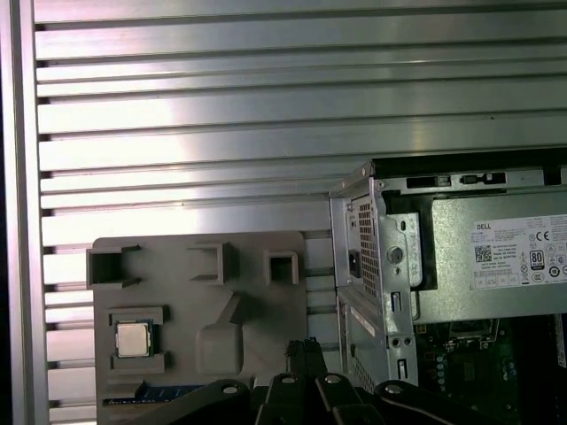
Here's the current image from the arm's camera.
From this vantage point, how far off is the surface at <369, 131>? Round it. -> 38 centimeters
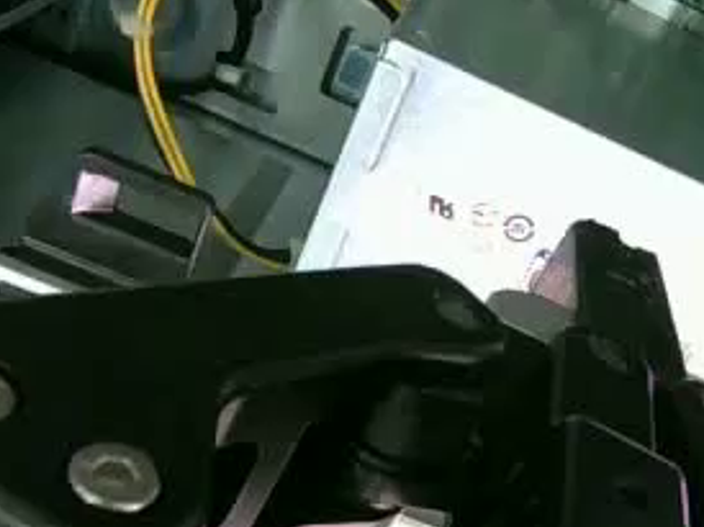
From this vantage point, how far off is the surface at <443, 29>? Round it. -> 23 centimeters
